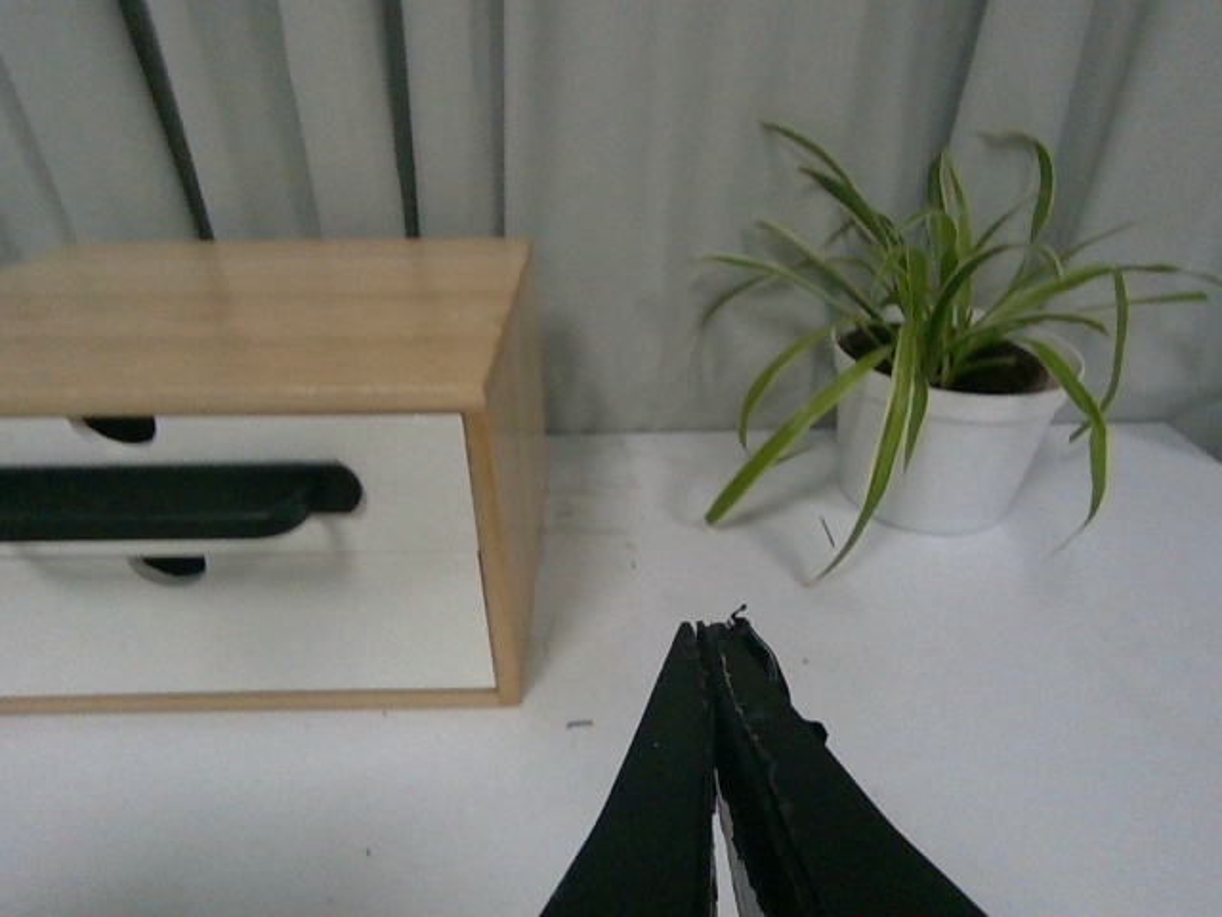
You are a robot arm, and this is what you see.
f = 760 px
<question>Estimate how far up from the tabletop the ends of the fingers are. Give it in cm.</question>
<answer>29 centimetres</answer>
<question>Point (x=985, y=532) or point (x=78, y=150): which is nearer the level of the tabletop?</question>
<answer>point (x=985, y=532)</answer>
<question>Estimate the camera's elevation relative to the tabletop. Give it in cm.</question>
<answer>36 centimetres</answer>
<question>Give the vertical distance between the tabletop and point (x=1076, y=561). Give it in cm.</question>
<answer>0 centimetres</answer>
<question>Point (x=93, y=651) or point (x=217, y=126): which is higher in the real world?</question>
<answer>point (x=217, y=126)</answer>
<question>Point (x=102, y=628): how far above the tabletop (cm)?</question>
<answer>7 centimetres</answer>
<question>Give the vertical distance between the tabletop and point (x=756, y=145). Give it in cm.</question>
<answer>26 centimetres</answer>
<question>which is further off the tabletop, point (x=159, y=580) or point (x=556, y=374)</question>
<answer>point (x=159, y=580)</answer>
